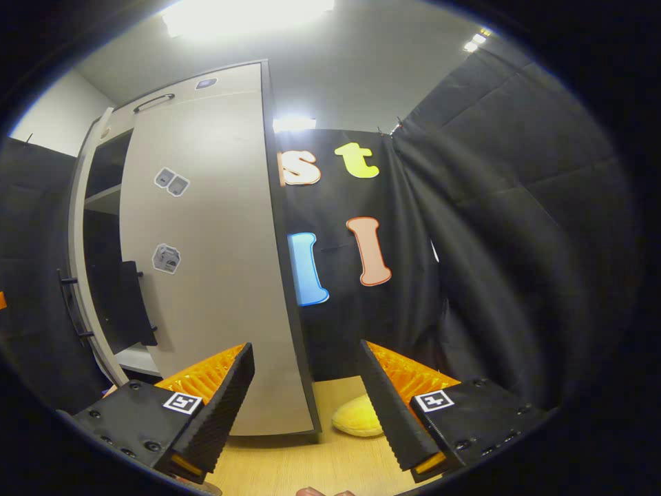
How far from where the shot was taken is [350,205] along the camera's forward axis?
0.893 m

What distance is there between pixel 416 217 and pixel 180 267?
37.43 inches

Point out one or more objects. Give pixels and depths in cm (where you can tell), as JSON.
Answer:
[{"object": "shelf", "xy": [105, 200]}, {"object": "doors", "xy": [163, 219], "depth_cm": 24.3}]

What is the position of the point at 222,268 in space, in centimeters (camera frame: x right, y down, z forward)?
(-14.5, 3.1, 26.9)

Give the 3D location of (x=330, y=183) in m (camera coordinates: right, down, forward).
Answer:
(0.006, -0.315, 0.911)

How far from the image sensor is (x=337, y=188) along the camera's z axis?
91.1cm

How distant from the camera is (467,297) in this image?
723 mm

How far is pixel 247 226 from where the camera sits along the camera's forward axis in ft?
0.917

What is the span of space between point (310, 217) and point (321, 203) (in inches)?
3.49

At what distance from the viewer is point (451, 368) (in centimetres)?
73.4

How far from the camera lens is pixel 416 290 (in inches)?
35.29

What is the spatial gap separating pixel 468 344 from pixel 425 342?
22.5 centimetres

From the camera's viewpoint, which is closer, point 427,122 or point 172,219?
point 172,219

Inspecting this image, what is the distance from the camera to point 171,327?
0.792ft

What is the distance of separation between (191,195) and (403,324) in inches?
36.55

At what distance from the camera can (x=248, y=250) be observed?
0.280m

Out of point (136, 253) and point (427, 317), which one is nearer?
point (136, 253)
